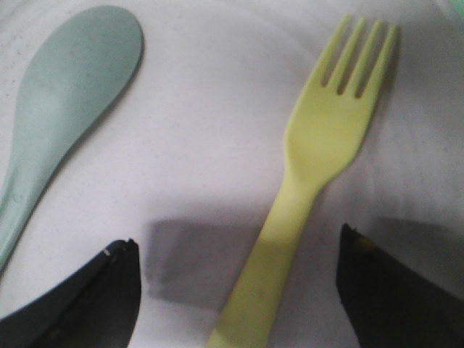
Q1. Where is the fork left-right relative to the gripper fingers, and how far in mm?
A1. 31 mm right

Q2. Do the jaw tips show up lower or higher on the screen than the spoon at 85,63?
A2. lower

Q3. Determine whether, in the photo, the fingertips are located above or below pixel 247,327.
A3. above

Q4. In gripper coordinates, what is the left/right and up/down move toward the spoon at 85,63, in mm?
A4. 56 mm left, 60 mm up

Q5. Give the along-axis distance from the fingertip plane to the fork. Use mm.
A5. 24 mm

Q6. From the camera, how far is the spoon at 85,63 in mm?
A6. 131 mm

